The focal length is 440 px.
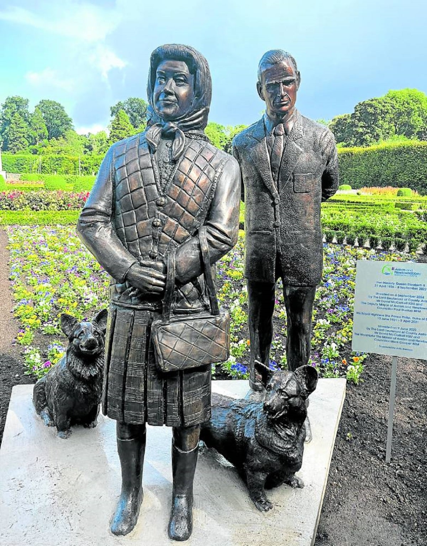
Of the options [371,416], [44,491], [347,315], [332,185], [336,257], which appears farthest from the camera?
[336,257]

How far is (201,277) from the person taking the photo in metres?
2.20

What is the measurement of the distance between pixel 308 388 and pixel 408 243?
12.0 m

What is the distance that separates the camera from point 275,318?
698cm

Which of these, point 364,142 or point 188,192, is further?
point 364,142

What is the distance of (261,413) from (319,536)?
94cm

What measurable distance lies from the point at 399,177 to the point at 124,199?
1192 inches

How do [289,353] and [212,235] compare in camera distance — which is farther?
[289,353]

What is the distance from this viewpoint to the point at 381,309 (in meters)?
3.46

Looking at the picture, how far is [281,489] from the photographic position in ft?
9.26

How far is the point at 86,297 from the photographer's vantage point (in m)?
7.43

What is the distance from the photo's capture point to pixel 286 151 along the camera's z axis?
2.92m

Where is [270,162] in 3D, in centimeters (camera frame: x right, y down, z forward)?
(38, -74, 294)

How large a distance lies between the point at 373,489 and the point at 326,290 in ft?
16.2

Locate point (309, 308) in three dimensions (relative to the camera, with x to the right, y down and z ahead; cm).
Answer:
(69, 25, 319)

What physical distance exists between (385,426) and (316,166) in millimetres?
2658

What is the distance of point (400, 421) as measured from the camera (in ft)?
13.9

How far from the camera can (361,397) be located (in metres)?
4.67

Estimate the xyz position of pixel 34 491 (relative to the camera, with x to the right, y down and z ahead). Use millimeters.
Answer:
(-1103, 1344, 2713)

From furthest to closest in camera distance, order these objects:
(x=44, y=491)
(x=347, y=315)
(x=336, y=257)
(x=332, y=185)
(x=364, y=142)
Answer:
(x=364, y=142)
(x=336, y=257)
(x=347, y=315)
(x=332, y=185)
(x=44, y=491)

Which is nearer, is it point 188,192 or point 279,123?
point 188,192

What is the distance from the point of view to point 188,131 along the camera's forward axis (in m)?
2.19

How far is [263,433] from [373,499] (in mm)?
1278
